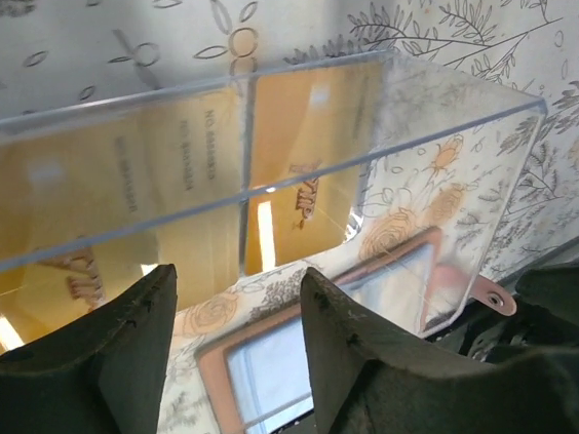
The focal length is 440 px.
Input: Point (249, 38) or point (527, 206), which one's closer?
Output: point (249, 38)
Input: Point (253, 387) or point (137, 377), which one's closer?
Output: point (137, 377)
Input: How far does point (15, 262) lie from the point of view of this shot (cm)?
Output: around 11.8 centimeters
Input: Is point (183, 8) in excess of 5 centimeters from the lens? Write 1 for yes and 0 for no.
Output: 1
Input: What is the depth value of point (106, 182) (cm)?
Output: around 12.9 centimeters
